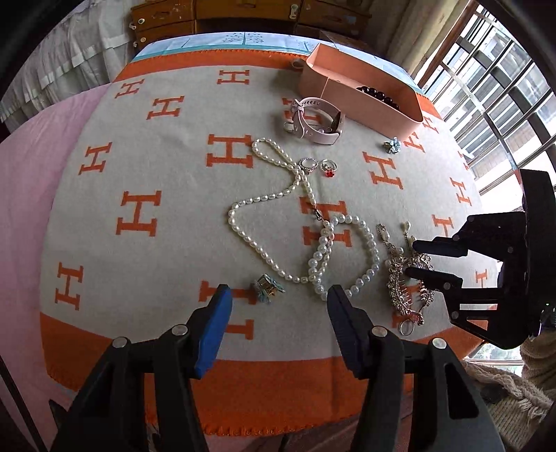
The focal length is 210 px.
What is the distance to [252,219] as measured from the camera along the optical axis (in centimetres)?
18.0

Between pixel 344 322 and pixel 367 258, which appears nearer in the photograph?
pixel 344 322

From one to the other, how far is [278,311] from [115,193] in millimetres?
193

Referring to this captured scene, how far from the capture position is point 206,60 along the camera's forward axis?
251 mm

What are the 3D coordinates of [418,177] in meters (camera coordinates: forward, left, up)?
(0.230, -0.188, 0.078)

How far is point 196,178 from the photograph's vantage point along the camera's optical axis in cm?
18.4

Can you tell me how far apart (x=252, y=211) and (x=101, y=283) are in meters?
0.157

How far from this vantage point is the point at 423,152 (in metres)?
0.250

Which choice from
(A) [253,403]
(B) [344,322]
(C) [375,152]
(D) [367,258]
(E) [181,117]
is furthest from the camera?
(C) [375,152]

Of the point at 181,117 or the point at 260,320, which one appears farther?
the point at 181,117

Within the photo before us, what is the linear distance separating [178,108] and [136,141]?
0.218 feet

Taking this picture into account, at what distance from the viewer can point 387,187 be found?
21.3 centimetres

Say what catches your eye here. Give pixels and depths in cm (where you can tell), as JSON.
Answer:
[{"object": "pink smartwatch", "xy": [315, 120], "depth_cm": 22.8}, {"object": "pink box", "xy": [361, 87], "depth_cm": 25.2}, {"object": "orange-and-cream H-pattern blanket", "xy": [139, 174], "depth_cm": 17.7}, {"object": "barred window", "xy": [493, 104]}, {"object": "long small-pearl necklace", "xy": [264, 198]}, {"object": "pink sheet", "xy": [24, 209]}]

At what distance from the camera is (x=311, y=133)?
0.652ft

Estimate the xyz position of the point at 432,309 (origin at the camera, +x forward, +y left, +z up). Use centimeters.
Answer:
(17.8, -17.0, -8.0)

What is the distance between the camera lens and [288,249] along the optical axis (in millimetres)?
176

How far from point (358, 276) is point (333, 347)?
6.5cm

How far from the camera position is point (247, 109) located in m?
0.220
